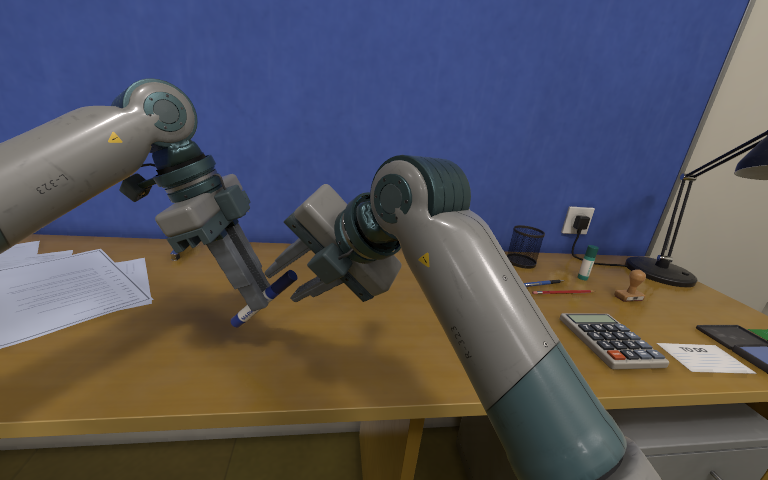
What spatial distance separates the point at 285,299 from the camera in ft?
2.245

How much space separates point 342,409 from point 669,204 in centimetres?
116.9

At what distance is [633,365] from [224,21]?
1035mm

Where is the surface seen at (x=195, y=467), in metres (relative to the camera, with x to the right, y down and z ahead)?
(-0.599, 0.723, 1.096)

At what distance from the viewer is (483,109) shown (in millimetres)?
885

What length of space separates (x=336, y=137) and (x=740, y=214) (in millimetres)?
1365

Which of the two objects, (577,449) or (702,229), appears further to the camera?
(702,229)

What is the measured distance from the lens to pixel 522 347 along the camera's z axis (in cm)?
23.3

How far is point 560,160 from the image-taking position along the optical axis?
0.967 metres

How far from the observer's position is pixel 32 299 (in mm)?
603

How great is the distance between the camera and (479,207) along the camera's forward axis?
98.6 cm

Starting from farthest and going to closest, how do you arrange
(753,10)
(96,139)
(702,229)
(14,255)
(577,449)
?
(702,229) → (753,10) → (14,255) → (96,139) → (577,449)

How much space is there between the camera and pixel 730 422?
69.8 centimetres

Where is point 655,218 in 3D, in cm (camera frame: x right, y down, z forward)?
(85.4, -6.8, 108.5)

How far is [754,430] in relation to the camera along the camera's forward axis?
68.5 centimetres

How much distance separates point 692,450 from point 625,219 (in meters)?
0.647

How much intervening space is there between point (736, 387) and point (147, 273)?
1106 mm

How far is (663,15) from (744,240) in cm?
86.9

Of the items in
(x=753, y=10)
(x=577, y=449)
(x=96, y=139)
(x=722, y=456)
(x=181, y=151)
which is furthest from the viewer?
(x=753, y=10)

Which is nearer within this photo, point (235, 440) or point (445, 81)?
point (445, 81)

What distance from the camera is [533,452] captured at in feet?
0.730

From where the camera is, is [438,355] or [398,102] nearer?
[438,355]

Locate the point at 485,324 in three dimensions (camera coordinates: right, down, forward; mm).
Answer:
(71, 59, 241)
